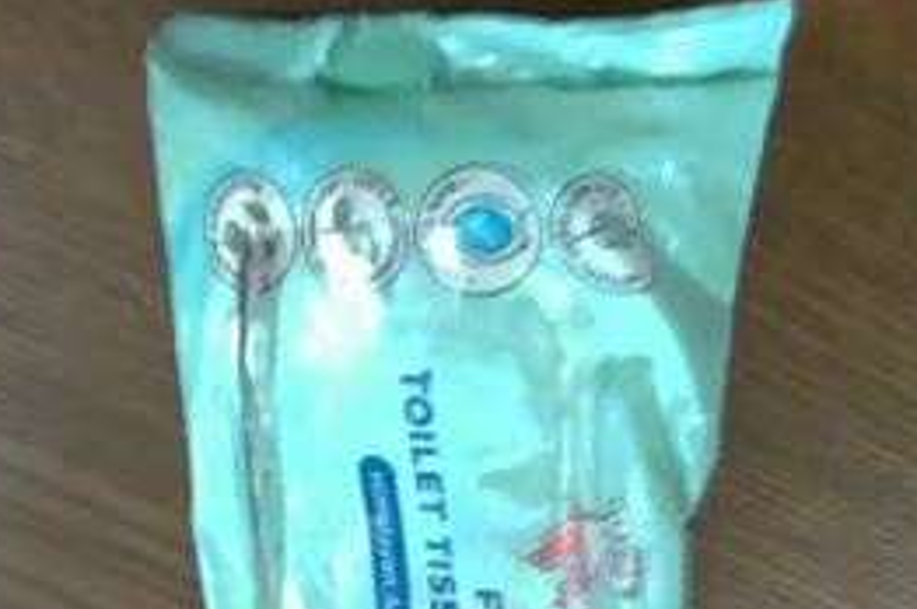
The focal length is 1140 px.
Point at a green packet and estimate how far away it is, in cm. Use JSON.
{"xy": [460, 176], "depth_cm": 12.4}
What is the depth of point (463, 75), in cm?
13.2
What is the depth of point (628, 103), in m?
0.13
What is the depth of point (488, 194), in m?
0.12
